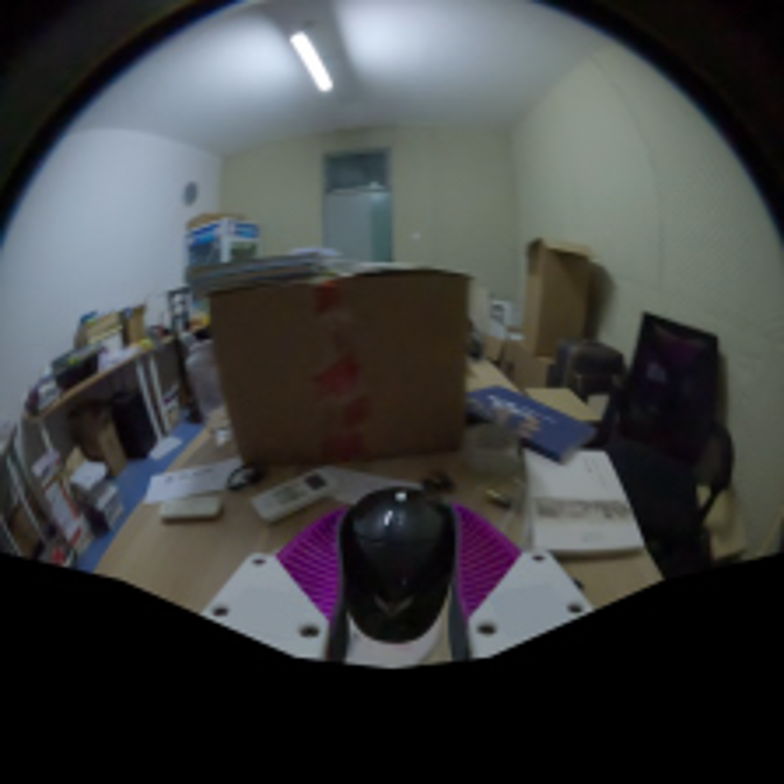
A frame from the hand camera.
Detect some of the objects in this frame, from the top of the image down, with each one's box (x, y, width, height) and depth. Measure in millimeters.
brown cardboard box: [522, 238, 70, 119]; 1763 mm
brown cardboard box: [210, 270, 259, 192]; 471 mm
brown cardboard box: [483, 336, 21, 28]; 2938 mm
clear plastic bottle: [186, 340, 38, 80]; 541 mm
brown cardboard box: [500, 340, 53, 48]; 2321 mm
blue book: [469, 385, 126, 77]; 549 mm
white paper sheet: [147, 438, 35, 24]; 1806 mm
white book: [525, 452, 119, 104]; 364 mm
white paper sheet: [144, 458, 98, 46]; 481 mm
white paper sheet: [322, 466, 98, 38]; 478 mm
white remote control: [252, 469, 84, 53]; 452 mm
white remote control: [158, 497, 62, 25]; 376 mm

